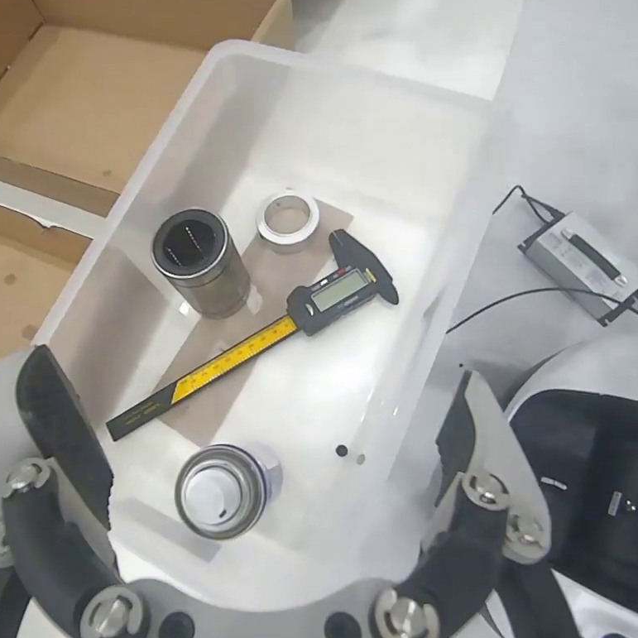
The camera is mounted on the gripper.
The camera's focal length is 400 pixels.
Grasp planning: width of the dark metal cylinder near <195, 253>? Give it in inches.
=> 1.8 in
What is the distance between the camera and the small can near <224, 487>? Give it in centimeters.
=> 19.0 cm
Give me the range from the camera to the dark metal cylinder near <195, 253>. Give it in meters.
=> 0.257 m
